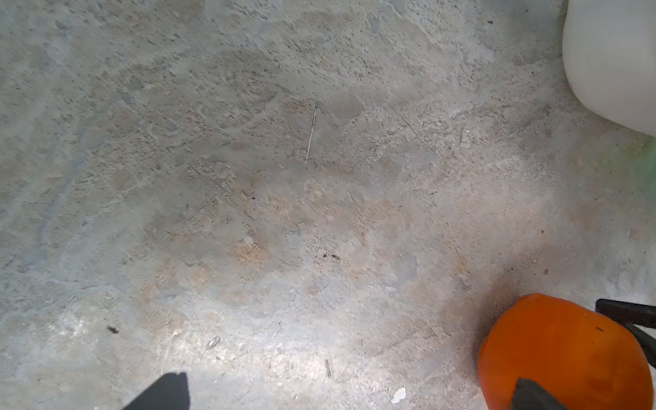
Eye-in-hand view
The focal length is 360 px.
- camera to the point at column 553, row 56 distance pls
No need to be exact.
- 0.19 meters
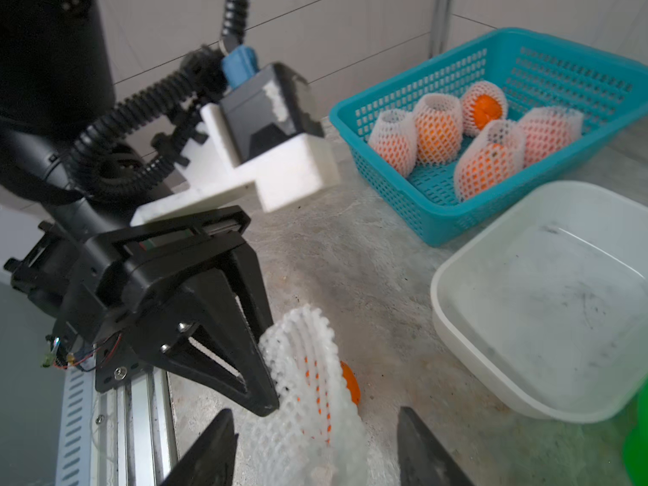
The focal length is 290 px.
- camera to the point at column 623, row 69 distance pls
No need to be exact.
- 0.39 meters
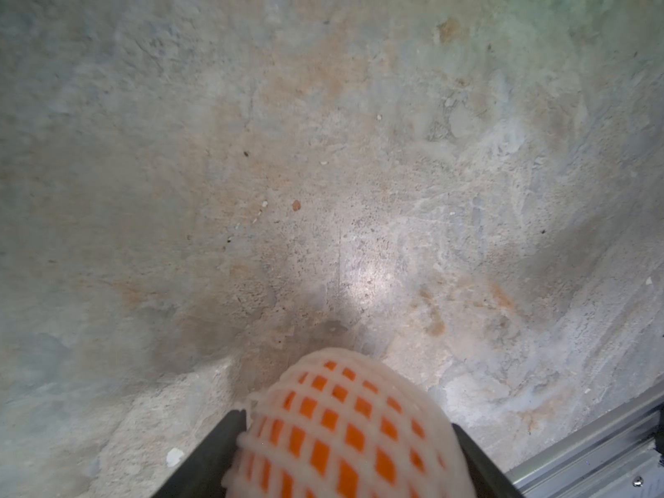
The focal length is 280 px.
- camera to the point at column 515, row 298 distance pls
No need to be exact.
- 0.15 meters
